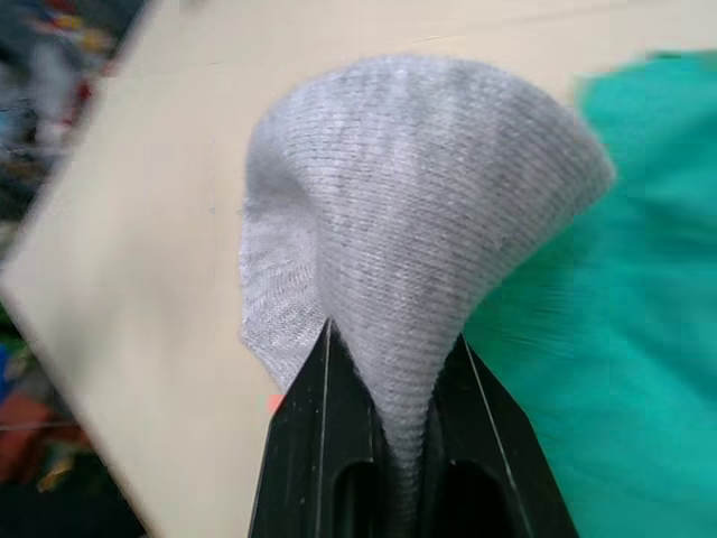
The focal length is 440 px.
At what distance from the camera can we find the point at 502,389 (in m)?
0.062

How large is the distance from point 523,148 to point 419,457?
0.147 feet

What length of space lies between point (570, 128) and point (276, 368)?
0.319ft

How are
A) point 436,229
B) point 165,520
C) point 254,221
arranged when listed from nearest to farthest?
1. point 436,229
2. point 254,221
3. point 165,520

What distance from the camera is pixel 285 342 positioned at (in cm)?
12.2

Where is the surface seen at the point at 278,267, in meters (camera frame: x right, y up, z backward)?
(-0.023, -0.001, -0.125)

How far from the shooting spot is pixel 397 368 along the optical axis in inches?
2.37

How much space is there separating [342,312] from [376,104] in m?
0.031

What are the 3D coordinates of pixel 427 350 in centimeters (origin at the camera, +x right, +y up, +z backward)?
(0.9, -1.2, -6.0)

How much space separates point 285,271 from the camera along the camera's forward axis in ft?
0.403

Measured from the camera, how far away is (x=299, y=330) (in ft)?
0.384

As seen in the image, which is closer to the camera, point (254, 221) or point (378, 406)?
point (378, 406)

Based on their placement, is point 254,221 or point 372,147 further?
point 254,221

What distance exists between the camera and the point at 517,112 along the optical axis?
6.0 centimetres

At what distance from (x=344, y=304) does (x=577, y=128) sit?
0.137 ft

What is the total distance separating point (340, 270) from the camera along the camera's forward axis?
6.5cm

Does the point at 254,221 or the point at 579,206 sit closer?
the point at 579,206

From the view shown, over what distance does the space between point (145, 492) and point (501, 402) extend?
1.172 ft

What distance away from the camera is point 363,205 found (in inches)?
2.45

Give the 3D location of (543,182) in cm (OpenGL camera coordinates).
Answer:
(2.5, 1.1, -6.0)

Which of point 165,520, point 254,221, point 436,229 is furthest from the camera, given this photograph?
point 165,520

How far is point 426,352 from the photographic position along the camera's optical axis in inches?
2.38

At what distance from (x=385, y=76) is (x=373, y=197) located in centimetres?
2.1
